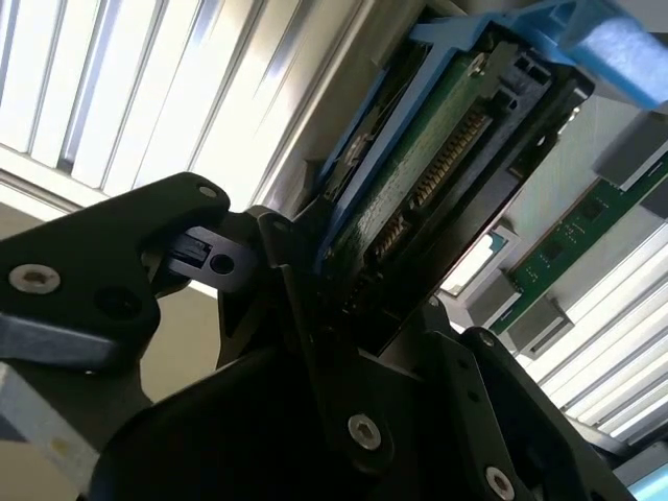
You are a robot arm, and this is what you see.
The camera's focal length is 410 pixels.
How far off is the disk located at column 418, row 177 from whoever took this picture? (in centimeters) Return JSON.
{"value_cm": 9.6}
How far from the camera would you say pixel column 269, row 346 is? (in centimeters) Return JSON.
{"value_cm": 8.1}
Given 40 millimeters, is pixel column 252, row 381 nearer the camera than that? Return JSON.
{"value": false}
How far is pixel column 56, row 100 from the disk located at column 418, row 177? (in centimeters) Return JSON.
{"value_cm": 21.0}
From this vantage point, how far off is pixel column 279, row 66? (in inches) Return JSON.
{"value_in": 8.1}
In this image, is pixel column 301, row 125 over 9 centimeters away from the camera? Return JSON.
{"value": true}
